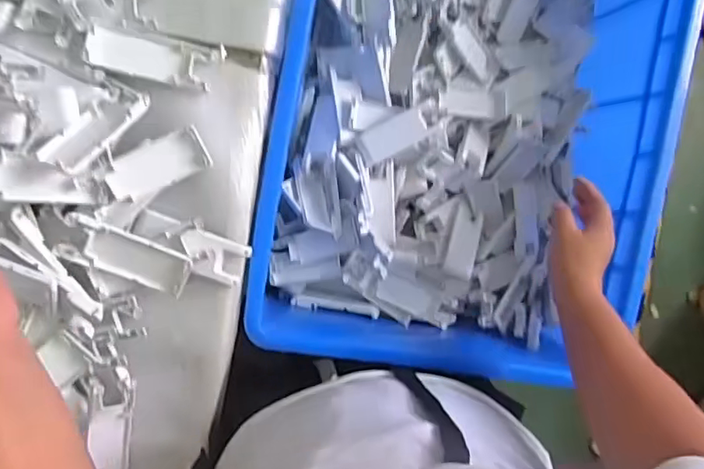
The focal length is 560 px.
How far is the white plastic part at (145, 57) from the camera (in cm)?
48.4
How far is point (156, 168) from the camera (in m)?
0.474
